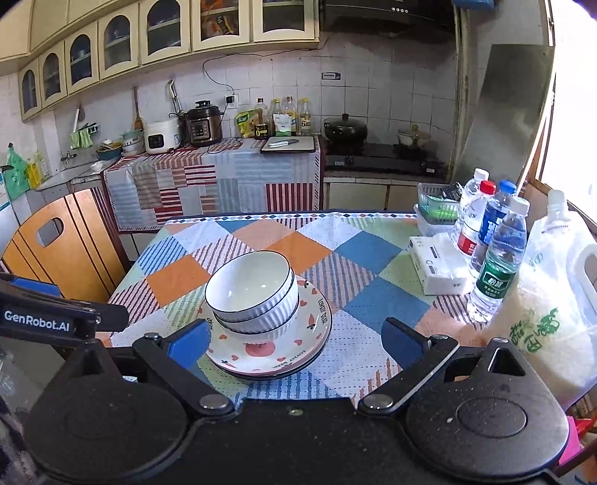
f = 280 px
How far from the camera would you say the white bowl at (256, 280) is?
The range from the camera to the white bowl at (256, 280) is 13.8in.
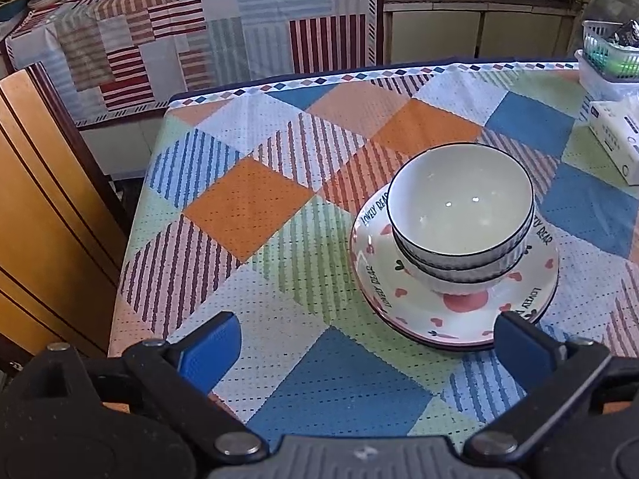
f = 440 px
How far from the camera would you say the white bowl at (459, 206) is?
The range from the camera to the white bowl at (459, 206) is 13.1in.
